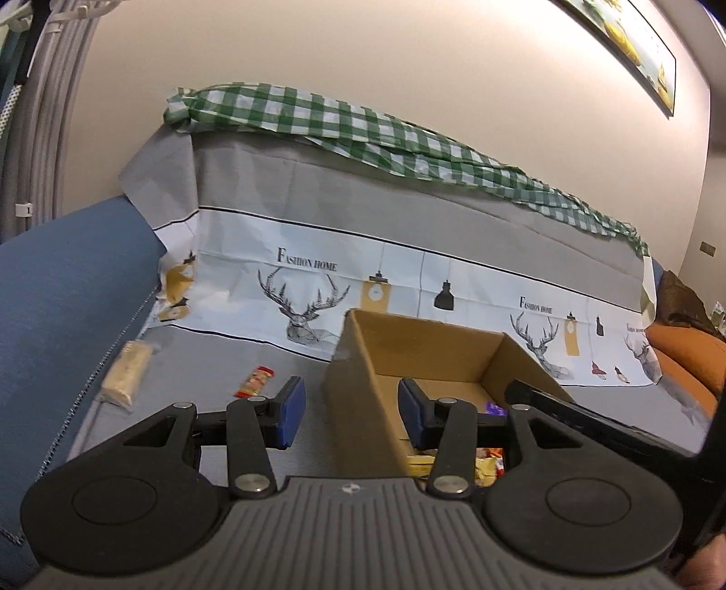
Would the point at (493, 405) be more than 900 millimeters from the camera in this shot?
No.
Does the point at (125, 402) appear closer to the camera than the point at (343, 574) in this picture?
No.
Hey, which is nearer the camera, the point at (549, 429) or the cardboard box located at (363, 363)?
The point at (549, 429).
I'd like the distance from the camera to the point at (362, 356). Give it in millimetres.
352 millimeters.
